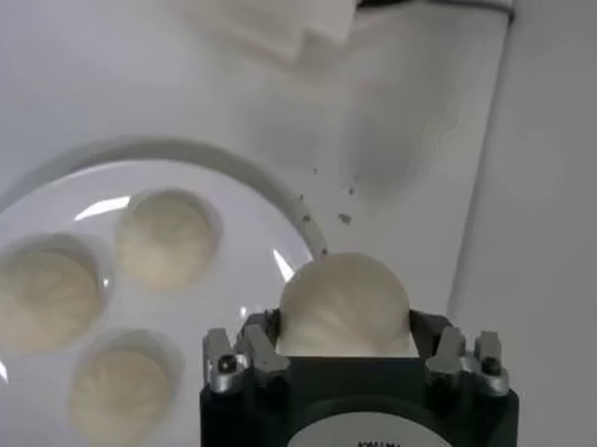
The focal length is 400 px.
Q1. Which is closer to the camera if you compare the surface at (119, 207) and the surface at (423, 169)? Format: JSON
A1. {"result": "surface at (119, 207)"}

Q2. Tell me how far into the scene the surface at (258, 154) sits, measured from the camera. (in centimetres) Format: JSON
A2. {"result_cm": 39.5}

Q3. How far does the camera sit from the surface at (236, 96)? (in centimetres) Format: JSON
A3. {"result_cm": 38.8}

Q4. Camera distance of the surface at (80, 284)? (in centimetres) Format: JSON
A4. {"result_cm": 33.0}

